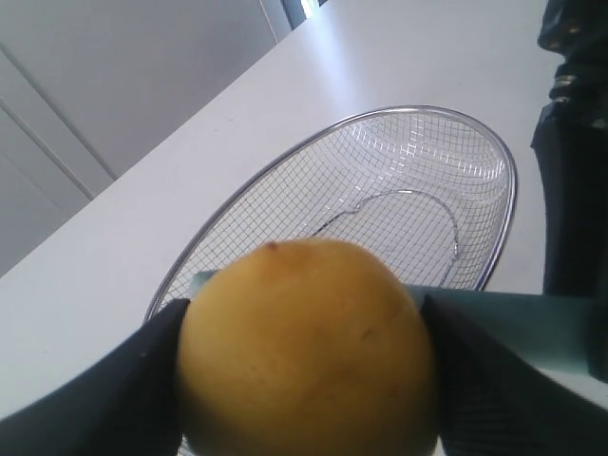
Operator: Tell me the distance between the surface at 144,263 and the lemon at 306,348.
a: 44 cm
b: 13 cm
c: 20 cm
d: 30 cm
Robot: a
Operator: Please report the distance between the lens and the lemon at 306,348.
a: 8 cm
b: 5 cm
Robot: a
Operator: From the viewpoint of this shot, is the surface at 479,166 under 20 cm away?
a: No
b: Yes
Robot: a
